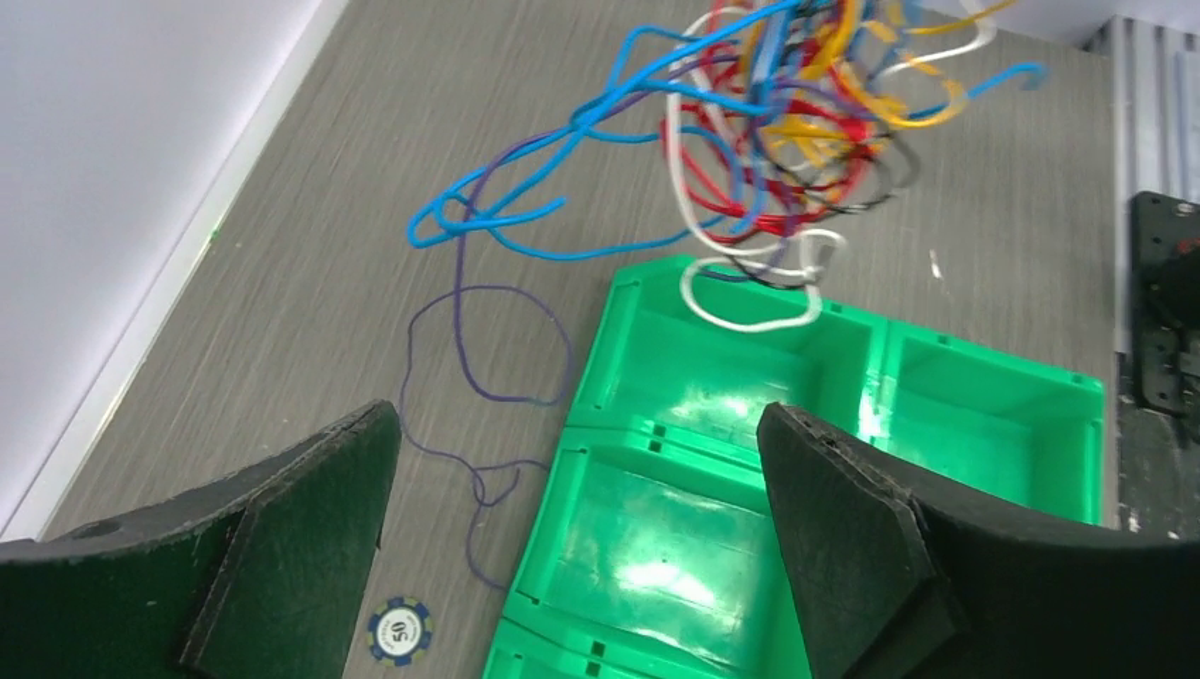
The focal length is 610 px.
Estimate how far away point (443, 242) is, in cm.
46.7
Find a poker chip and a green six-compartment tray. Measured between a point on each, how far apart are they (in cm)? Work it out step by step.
Poker chip: pixel (402, 623), depth: about 38.3 cm
Green six-compartment tray: pixel (647, 597), depth: about 39.7 cm
Gap in the image plane: about 15.6 cm
Depth gap = 39.7 - 38.3 = 1.4 cm
Straight-line distance = sqrt(gap in the image plane^2 + depth gap^2) = sqrt(15.6^2 + 1.4^2) = 15.7 cm
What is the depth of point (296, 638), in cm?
9.5
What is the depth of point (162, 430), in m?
0.415
